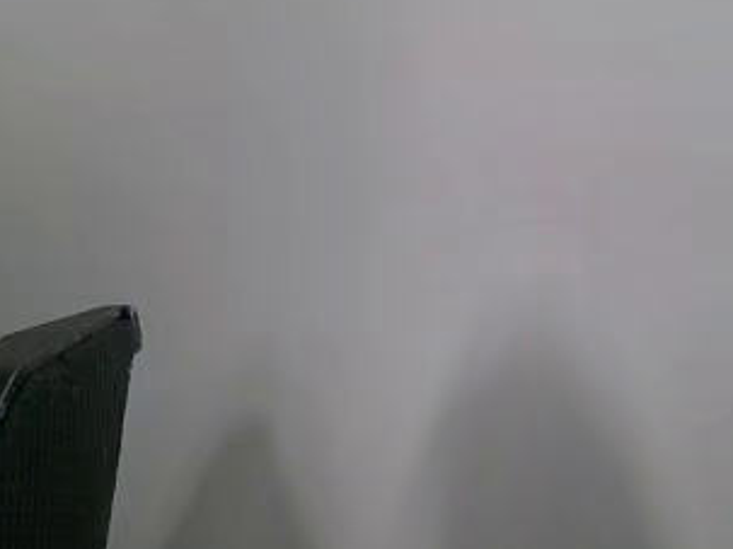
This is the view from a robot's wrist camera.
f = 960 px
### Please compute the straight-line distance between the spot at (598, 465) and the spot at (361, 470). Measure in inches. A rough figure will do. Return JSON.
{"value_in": 1}

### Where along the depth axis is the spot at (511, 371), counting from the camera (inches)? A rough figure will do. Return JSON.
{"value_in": 5}

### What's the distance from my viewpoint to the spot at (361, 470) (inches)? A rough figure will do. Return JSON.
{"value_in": 5}

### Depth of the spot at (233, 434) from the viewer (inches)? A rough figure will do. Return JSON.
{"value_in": 5}

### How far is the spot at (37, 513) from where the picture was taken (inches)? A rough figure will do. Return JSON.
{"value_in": 3}

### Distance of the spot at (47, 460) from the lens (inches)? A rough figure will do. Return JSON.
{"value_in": 3}

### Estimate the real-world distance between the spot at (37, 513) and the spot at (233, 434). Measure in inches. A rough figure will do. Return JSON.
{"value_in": 2}

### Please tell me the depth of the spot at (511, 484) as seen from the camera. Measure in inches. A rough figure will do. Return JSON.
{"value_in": 5}

